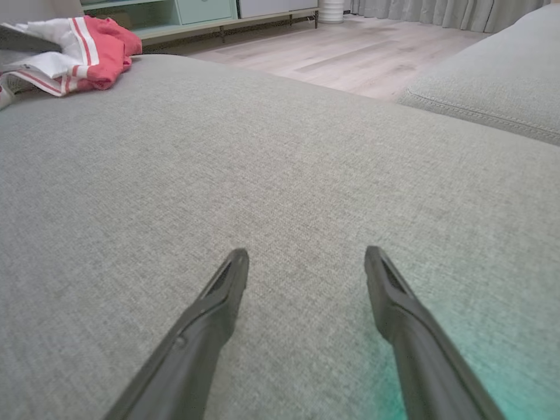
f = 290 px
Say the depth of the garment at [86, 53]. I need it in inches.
Roughly 13.7 inches from the viewpoint.
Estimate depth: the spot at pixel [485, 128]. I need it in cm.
Somewhere near 22.3 centimetres.
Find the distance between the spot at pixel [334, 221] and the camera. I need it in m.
Roughly 0.133 metres from the viewpoint.
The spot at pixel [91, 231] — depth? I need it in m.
0.143 metres.
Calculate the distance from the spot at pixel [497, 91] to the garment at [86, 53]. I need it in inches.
I get 20.3 inches.
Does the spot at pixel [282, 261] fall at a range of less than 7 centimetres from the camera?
No.
